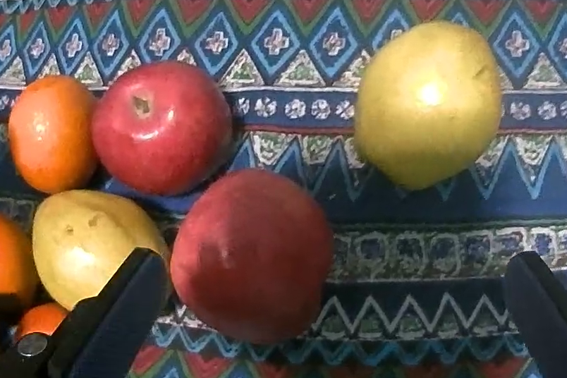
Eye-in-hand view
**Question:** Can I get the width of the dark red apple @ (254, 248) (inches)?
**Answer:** 2.4 inches

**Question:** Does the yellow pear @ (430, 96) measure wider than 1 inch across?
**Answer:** yes

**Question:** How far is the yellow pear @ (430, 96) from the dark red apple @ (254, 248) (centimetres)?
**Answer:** 9.1 centimetres

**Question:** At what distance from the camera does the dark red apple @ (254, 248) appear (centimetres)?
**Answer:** 15.3 centimetres

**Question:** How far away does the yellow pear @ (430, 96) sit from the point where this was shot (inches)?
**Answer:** 6.9 inches

